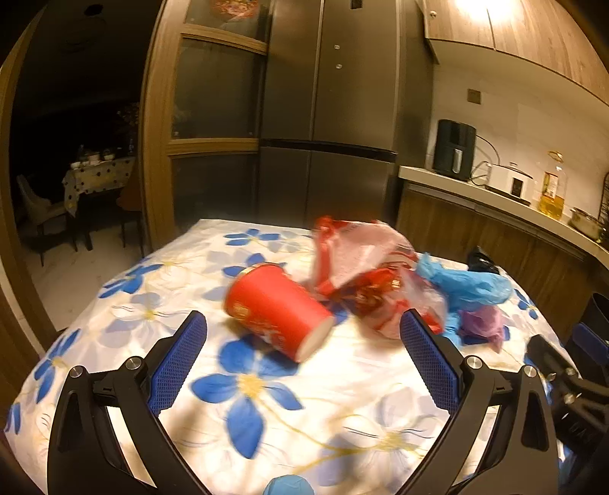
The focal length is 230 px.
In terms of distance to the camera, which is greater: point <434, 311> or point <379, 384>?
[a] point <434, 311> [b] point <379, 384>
a
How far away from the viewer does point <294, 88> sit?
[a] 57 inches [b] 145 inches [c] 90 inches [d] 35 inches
d
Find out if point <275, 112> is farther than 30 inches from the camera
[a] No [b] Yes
b
